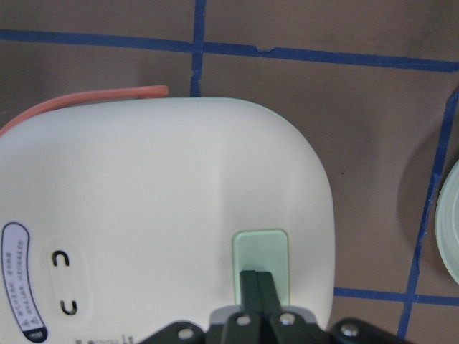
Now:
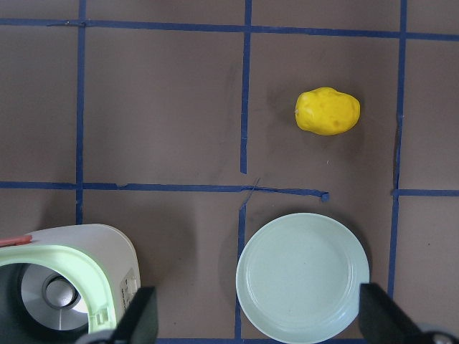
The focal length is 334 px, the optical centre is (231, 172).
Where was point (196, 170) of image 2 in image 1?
[387, 32]
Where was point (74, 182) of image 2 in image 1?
[190, 40]
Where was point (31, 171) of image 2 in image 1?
[125, 19]
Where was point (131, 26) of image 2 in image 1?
out of view
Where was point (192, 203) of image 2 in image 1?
[373, 87]
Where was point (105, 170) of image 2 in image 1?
[240, 24]
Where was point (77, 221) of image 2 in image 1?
hidden
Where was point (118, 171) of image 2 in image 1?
[261, 26]
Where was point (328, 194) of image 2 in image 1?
out of view
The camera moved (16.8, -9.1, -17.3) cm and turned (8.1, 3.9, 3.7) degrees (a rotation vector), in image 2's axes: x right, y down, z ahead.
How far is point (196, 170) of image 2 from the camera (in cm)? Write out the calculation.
Match in image 1: (387, 32)
Lens distortion: small
Corrected for the turn = (387, 32) rotated by (-8.1, -3.9, -3.7) degrees = (346, 79)
Disparity in x = 346 − 196 = 150 px
Pixels from centre = 346 − 231 = 115 px
Depth = (focal length × move right − pixels from centre × move ahead) / disparity = (334 × 16.8 − 115 × (-17.3)) / 150 = (5611.2 − (-1989.5)) / 150 = 7600.7 / 150 = 50.7 cm
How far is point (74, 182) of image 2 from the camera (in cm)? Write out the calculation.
Match in image 1: (190, 40)
Lens distortion: small
Corrected for the turn = (190, 40) rotated by (-8.1, -3.9, -3.7) degrees = (162, 94)
Disparity in x = 162 − 74 = 88 px
Pixels from centre = 162 − 231 = -69 px
Depth = (focal length × move right − pixels from centre × move ahead) / disparity = (334 × 16.8 − (-69) × (-17.3)) / 88 = (5611.2 − 1193.7) / 88 = 4417.5 / 88 = 50.2 cm
